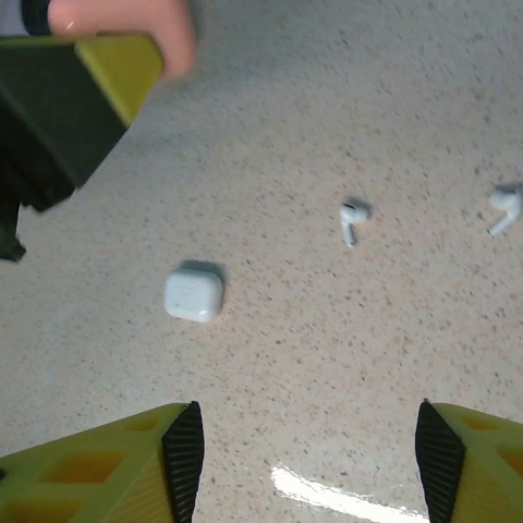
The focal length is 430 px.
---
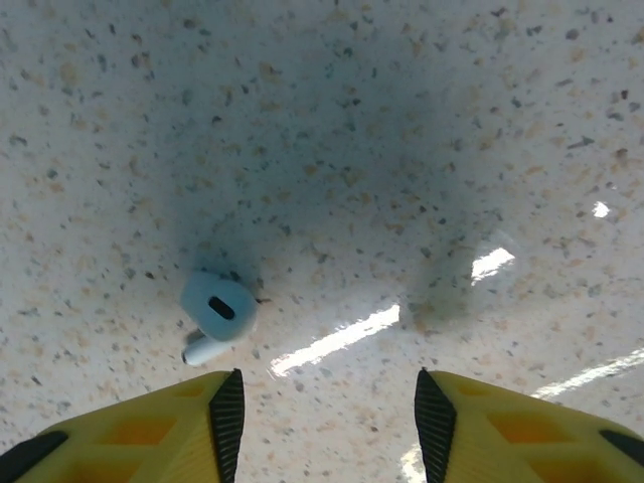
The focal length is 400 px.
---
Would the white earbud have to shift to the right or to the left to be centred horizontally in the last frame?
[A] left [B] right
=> B
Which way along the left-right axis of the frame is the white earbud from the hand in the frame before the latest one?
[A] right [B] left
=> A
